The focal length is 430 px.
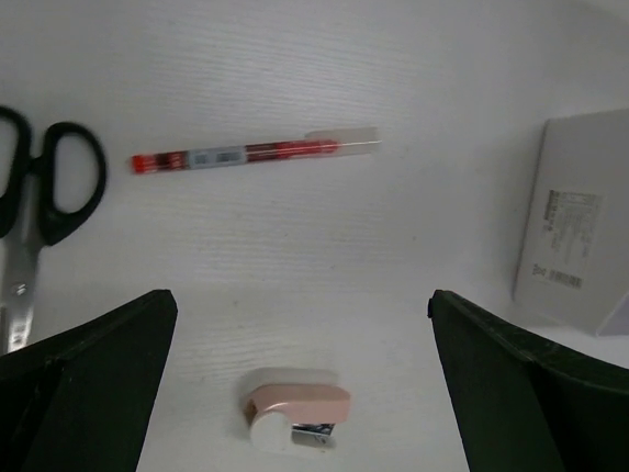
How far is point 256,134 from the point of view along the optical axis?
242 millimetres

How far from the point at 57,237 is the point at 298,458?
0.20m

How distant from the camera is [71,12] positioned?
0.20 metres

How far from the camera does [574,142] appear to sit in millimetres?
287

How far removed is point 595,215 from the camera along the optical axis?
0.27m

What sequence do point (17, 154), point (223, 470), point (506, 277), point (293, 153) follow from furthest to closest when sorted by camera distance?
point (506, 277) → point (223, 470) → point (293, 153) → point (17, 154)

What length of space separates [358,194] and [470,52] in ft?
0.39

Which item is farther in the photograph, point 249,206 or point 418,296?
point 418,296

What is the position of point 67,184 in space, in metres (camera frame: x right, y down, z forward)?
(-0.122, -0.025, 0.214)

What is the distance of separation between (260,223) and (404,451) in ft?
0.69

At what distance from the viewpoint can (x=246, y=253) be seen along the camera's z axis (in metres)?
0.25

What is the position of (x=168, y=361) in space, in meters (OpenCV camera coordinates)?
(-0.085, 0.073, 0.246)

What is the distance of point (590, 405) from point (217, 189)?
0.681ft

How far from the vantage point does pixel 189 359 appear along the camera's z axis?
0.25 m

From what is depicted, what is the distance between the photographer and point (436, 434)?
1.068ft

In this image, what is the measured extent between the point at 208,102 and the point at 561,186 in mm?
238

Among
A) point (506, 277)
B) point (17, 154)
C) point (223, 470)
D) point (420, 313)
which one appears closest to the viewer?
point (17, 154)

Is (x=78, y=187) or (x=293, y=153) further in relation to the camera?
(x=293, y=153)

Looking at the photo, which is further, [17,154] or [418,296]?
[418,296]

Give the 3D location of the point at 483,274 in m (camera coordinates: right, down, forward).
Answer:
(0.125, 0.029, 0.313)

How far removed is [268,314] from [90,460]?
169mm

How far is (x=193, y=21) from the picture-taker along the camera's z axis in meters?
0.22

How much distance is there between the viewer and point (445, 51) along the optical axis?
0.894 ft
